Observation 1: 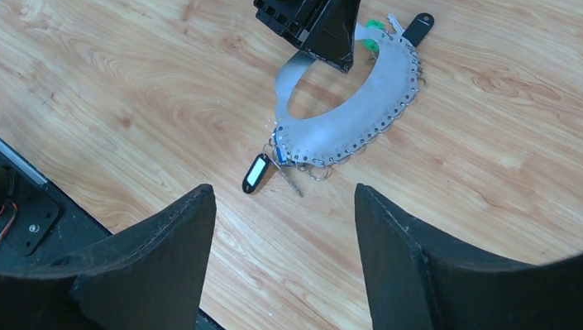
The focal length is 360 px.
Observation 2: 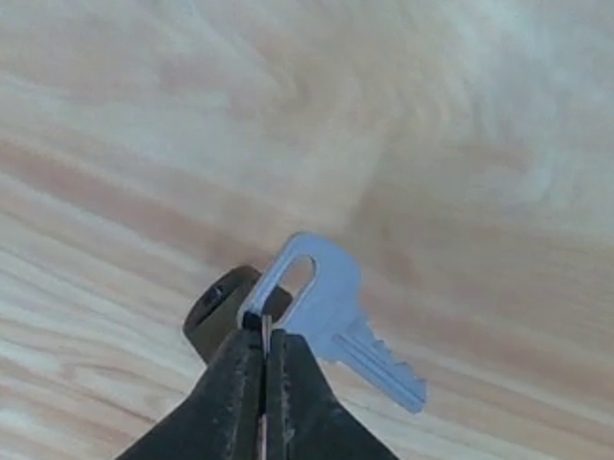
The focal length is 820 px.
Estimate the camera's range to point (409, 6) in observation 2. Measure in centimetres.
17.1

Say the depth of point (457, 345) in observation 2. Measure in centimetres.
19.9

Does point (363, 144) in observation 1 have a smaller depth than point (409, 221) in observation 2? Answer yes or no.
no

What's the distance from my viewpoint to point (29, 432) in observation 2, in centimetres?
22.4

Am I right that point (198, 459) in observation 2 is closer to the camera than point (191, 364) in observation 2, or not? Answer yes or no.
yes

